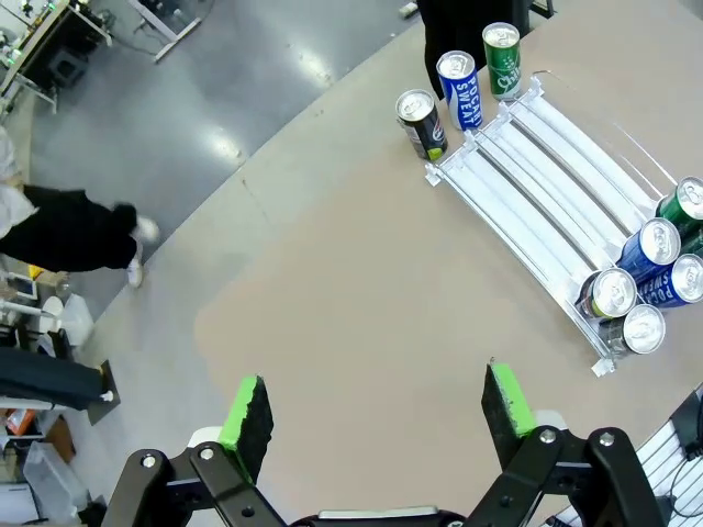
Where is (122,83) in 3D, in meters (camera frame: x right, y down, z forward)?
(-1.934, -1.557, 2.726)

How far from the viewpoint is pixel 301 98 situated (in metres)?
1.91

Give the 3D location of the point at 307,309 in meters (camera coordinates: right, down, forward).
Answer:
(-0.068, 0.063, 0.608)

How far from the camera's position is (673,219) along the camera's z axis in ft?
1.14

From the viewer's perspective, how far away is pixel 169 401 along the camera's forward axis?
69.63 inches

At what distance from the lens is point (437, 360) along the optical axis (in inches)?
20.58

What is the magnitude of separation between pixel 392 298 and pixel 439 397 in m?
0.16

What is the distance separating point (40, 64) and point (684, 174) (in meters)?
4.70

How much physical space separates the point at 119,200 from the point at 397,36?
1979mm

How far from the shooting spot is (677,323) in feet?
1.34

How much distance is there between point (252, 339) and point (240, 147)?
159.6 cm

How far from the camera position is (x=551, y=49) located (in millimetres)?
553

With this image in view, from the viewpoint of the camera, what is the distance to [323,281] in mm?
608

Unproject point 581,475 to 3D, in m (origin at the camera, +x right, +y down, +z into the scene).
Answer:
(0.063, 0.057, 0.086)

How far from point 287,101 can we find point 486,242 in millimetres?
1720

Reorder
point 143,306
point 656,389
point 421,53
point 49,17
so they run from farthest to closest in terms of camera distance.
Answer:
point 49,17
point 143,306
point 421,53
point 656,389

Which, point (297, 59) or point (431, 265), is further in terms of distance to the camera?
point (297, 59)

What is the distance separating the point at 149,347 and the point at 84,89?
2.97 metres

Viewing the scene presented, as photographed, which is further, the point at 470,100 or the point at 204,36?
the point at 204,36

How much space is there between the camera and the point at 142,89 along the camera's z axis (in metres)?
2.56

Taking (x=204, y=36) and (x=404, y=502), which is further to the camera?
(x=204, y=36)

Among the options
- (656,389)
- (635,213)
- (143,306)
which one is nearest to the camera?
(656,389)

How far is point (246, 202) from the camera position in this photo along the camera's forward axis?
1.86 m
